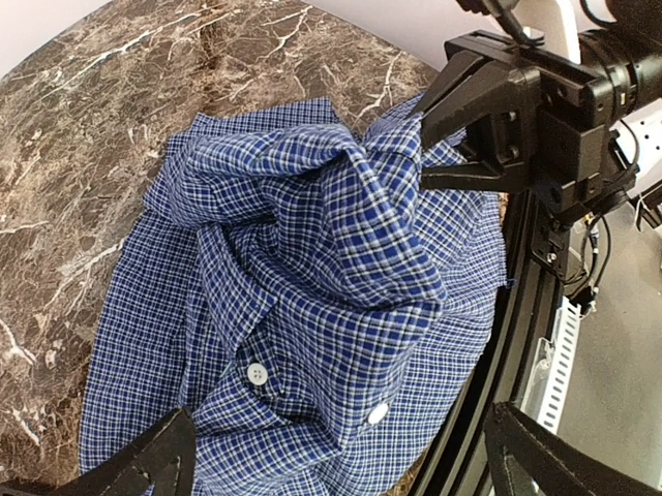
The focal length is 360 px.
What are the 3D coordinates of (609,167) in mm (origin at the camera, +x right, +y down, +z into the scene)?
(327, -91, 307)

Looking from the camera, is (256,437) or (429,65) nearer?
(256,437)

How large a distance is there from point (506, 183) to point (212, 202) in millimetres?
151

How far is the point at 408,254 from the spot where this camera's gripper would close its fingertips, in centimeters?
6.6

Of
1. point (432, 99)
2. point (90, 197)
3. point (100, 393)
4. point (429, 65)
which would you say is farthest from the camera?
point (429, 65)

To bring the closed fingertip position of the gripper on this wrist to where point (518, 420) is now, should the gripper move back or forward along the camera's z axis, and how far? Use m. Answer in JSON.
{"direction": "back", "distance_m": 0.018}

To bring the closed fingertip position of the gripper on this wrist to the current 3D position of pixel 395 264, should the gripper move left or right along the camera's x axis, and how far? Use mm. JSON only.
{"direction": "right", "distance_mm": 24}

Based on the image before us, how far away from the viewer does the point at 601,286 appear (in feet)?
1.353

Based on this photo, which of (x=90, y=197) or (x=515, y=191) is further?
(x=90, y=197)

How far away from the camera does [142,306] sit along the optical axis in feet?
0.887

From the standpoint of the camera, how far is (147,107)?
1.156 feet

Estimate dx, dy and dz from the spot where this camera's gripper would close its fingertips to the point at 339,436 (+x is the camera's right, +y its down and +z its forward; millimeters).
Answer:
(6, 43, 71)

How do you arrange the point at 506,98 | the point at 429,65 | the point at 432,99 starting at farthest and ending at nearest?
1. the point at 429,65
2. the point at 432,99
3. the point at 506,98

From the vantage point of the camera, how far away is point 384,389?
0.516 ft

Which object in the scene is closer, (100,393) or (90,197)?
(100,393)

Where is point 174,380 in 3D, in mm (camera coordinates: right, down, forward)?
(-120, 107, 254)

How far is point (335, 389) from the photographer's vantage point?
0.161 metres

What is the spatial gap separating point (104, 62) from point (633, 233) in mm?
912

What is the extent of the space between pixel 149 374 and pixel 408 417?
20.5cm

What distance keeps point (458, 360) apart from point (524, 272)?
0.198 metres

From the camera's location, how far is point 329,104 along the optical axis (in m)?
0.392

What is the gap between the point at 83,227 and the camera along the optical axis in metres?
0.285

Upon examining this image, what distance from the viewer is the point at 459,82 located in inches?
5.75

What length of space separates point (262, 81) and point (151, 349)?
0.333m

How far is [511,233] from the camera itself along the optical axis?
405 mm

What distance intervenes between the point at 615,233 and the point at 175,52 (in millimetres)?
750

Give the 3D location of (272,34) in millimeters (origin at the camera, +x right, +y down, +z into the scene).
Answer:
(-75, -310, 450)
